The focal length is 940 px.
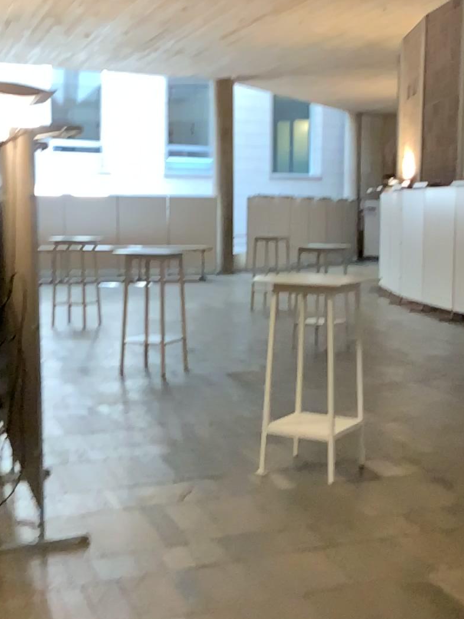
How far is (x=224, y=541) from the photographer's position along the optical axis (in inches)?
175

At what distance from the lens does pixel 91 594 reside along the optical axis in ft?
12.7

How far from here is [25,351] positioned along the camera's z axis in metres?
4.61

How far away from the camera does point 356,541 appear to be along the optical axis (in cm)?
441
